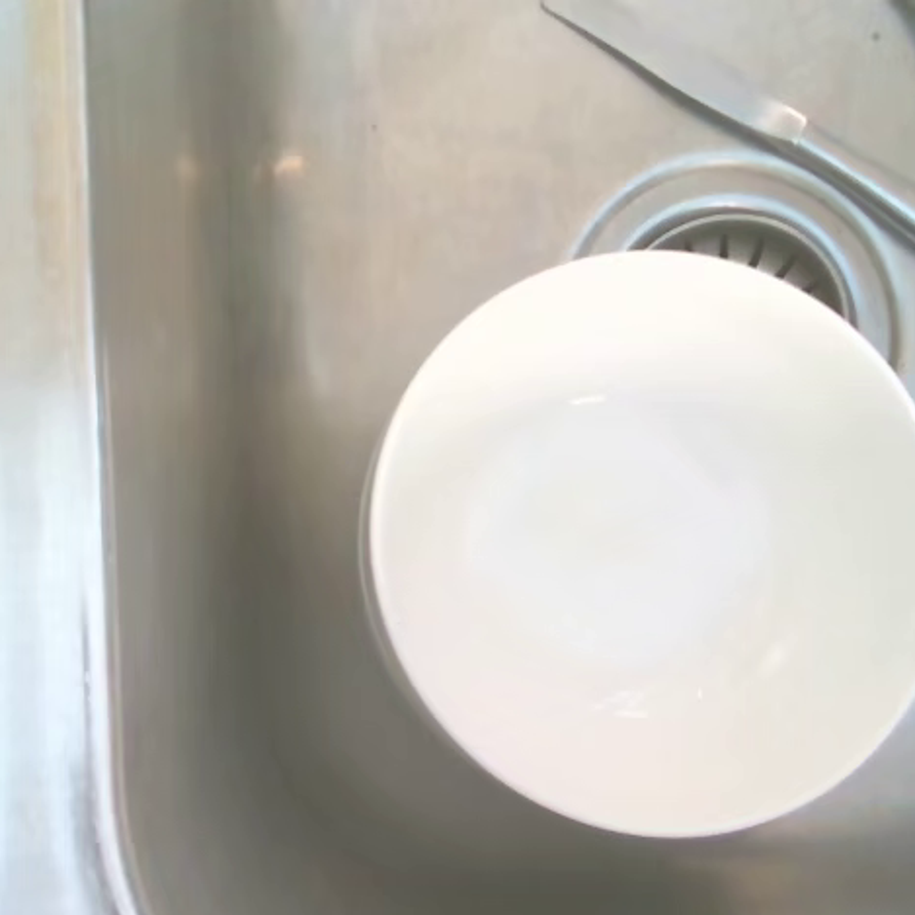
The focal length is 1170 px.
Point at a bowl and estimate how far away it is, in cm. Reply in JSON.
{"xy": [658, 549], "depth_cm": 34.7}
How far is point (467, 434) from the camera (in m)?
0.334
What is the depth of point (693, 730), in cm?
33.0
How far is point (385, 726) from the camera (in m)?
0.424
